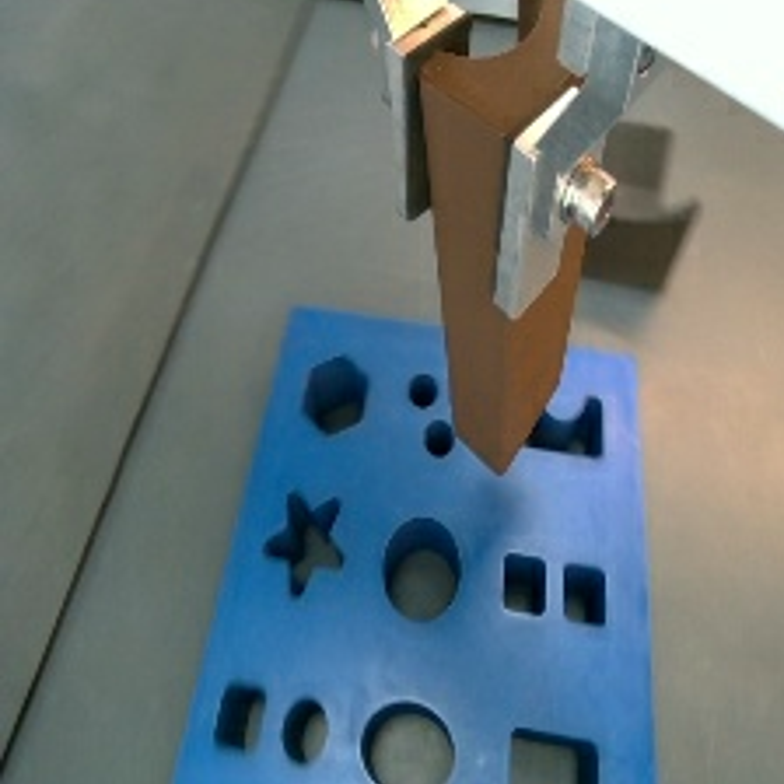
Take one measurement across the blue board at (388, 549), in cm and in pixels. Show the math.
Physical span ≈ 23.0 cm
Edge pixels: (232, 549), (645, 549)
Span in the image = 645 − 232 = 413 px
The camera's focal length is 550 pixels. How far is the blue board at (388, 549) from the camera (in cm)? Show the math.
Distance from the camera = focal length × physical span / span in the image = 550 × 23.0 / 413 = 30.6 cm
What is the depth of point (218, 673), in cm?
27.8
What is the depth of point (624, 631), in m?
0.286
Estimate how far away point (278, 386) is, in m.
0.344
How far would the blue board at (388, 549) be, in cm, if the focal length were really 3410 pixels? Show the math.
Distance from the camera = focal length × physical span / span in the image = 3410 × 23.0 / 413 = 189.9 cm
